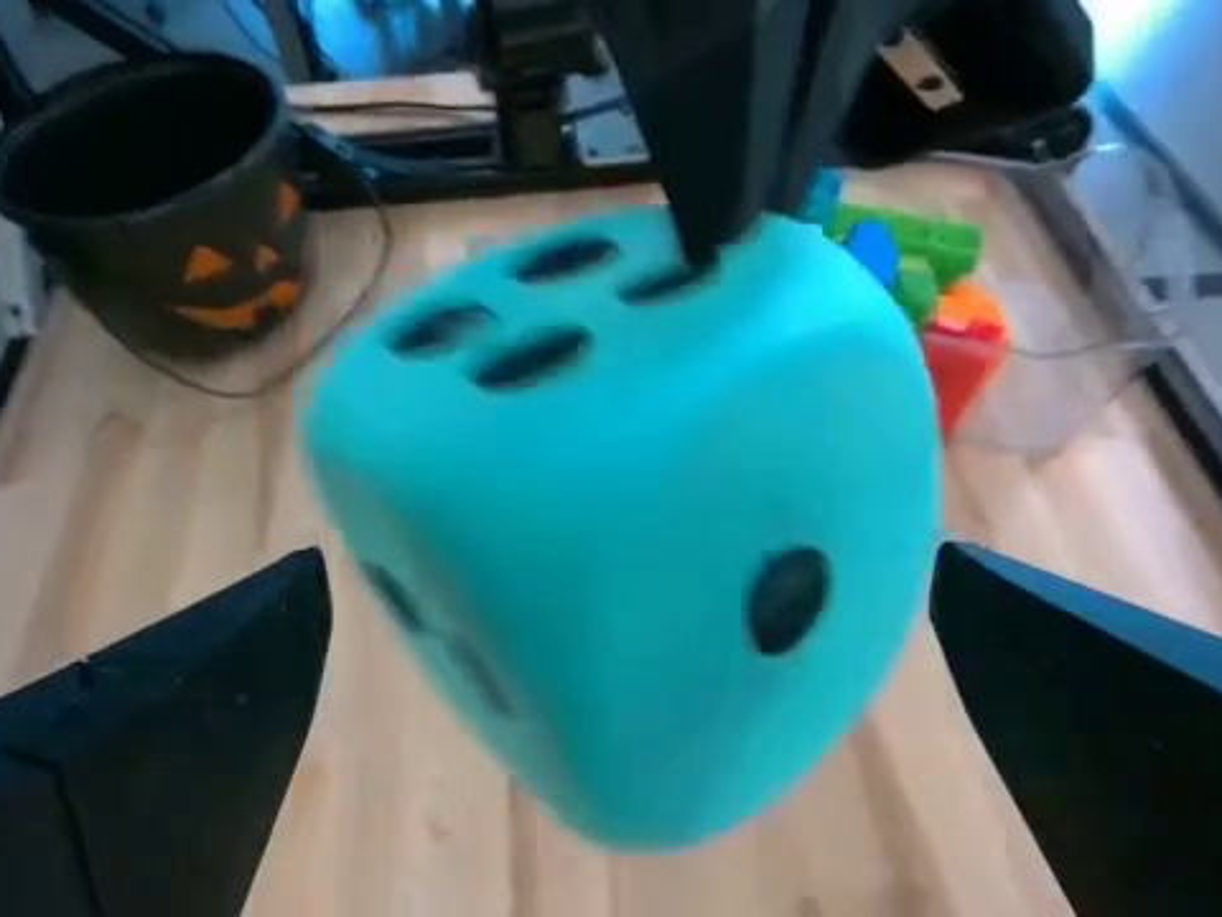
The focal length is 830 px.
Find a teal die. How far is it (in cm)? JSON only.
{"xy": [619, 431], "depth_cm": 10.3}
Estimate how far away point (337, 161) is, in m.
0.616
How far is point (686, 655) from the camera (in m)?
0.112
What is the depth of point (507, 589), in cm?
10.5
